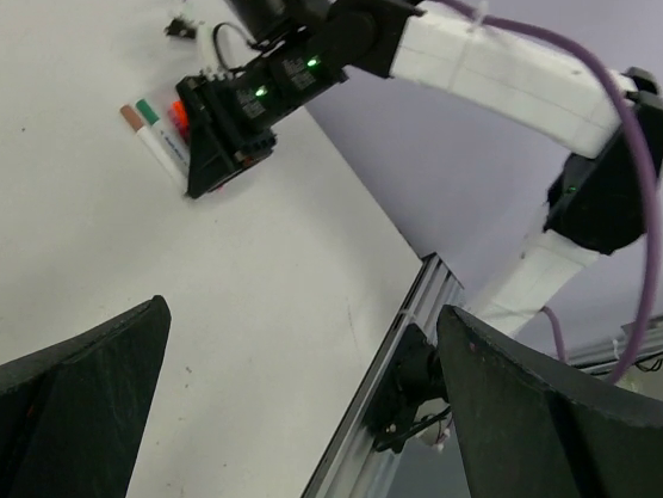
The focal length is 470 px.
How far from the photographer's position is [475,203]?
790 millimetres

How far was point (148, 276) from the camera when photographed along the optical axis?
466 millimetres

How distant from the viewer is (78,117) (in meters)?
0.482

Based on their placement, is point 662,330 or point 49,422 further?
point 662,330

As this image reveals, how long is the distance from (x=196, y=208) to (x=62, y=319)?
0.197m

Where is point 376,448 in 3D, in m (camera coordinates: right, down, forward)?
(0.056, 0.247, 0.574)

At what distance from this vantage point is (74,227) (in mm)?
434

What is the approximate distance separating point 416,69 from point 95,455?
14.05 inches

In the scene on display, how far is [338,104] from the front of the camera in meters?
0.800

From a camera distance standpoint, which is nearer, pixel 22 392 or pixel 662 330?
pixel 22 392

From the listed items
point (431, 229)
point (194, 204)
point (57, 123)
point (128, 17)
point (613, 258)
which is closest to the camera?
point (57, 123)

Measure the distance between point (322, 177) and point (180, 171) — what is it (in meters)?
0.249

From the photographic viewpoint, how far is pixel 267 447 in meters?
0.481

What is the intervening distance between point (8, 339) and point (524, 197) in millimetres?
701

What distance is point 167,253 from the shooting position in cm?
49.1

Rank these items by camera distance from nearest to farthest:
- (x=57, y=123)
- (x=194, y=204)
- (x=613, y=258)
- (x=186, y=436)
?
(x=186, y=436)
(x=57, y=123)
(x=194, y=204)
(x=613, y=258)

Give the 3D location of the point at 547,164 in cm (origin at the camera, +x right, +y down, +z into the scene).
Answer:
(32.6, -12.7, 70.8)

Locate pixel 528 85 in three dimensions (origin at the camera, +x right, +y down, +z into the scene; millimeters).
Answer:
(151, -125, 361)

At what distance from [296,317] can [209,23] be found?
458 millimetres

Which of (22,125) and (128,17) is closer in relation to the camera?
(22,125)

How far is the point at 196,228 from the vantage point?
53.0 cm

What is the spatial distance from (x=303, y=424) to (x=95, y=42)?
0.501 metres

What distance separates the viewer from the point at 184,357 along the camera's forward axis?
1.501 ft
